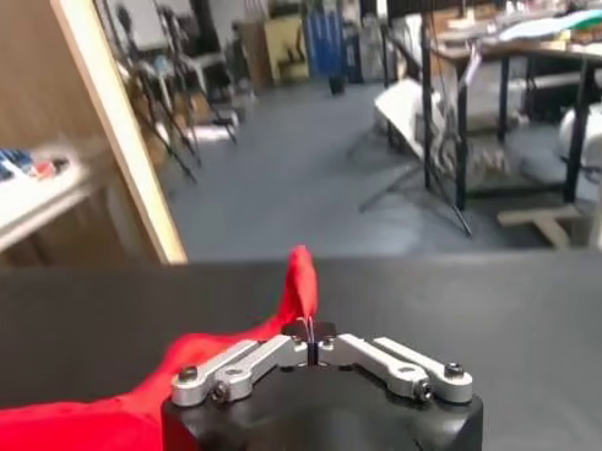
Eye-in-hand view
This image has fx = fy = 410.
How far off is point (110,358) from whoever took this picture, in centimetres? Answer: About 33.9 cm.
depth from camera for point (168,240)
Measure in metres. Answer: Estimated at 1.043 m.
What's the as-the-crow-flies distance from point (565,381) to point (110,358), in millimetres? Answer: The distance is about 338 mm.
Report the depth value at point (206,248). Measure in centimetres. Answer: Estimated at 235.1 cm.
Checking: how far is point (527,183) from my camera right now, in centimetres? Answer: About 231.4 cm from the camera.
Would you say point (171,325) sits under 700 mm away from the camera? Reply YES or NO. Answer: YES.
